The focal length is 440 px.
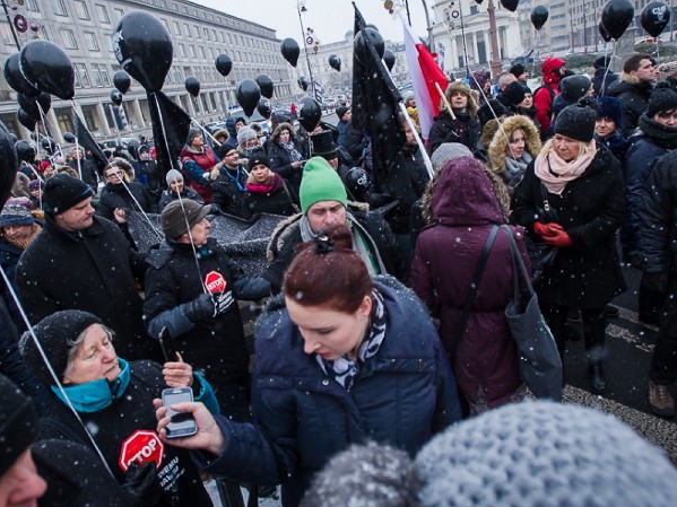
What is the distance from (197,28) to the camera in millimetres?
59060

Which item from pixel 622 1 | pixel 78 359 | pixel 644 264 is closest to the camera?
pixel 78 359

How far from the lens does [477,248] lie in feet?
7.75

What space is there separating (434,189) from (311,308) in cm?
157

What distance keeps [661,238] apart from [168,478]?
337cm

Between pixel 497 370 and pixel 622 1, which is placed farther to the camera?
pixel 622 1

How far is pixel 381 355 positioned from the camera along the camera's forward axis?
1586 mm

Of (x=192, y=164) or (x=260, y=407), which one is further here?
(x=192, y=164)

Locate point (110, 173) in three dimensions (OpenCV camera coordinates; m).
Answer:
(-2.68, -0.95, 5.00)

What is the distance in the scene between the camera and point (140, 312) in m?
3.25

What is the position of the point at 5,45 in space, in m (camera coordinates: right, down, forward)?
(-29.23, -18.28, 36.40)

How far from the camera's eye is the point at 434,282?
2.62 m

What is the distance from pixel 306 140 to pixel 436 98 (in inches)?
120

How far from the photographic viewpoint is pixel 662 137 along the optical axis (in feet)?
12.5

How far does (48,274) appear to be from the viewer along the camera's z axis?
286 centimetres

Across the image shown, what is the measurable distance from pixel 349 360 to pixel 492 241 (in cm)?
116

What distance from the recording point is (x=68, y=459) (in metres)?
1.28

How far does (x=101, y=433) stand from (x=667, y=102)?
474 centimetres

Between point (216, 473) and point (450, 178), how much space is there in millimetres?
1828

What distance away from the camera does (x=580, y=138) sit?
311cm

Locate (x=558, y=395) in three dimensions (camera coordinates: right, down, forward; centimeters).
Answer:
(121, 77, 248)

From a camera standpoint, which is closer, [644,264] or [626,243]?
[644,264]

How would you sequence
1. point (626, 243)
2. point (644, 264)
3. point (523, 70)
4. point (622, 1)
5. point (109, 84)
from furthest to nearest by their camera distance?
point (109, 84) → point (523, 70) → point (622, 1) → point (626, 243) → point (644, 264)
